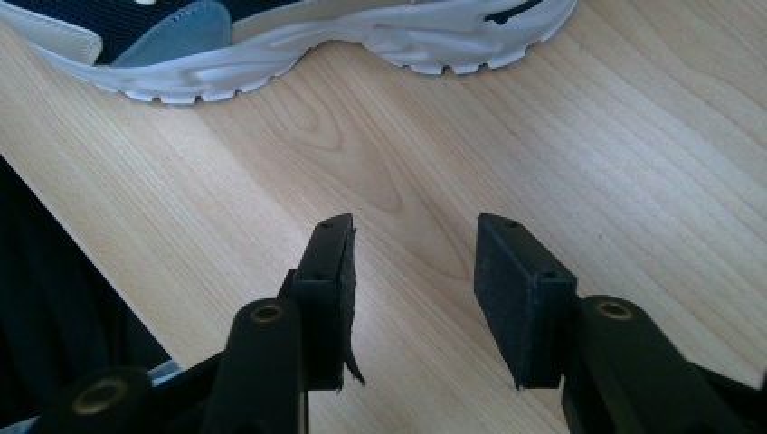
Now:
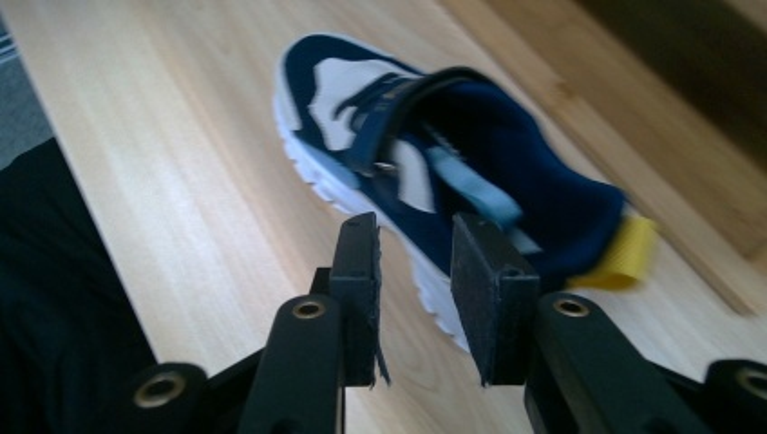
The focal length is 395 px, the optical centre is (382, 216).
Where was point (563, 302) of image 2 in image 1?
on the gripper
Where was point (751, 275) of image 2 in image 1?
out of view
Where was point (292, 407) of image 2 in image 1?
on the gripper
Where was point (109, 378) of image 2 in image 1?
[19, 221]
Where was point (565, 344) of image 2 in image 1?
on the gripper
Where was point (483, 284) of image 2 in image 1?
on the gripper
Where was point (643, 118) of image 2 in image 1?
out of view
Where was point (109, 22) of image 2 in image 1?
out of view
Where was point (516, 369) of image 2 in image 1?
on the gripper
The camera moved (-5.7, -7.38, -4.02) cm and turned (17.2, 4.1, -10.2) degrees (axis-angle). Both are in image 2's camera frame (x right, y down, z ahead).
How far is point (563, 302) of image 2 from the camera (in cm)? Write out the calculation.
Same point in image 1: it moves with the camera, so can't triangulate
Estimated depth: about 7.2 cm
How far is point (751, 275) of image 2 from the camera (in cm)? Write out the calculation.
Same point in image 1: out of view, so can't triangulate
Estimated depth: about 22.1 cm
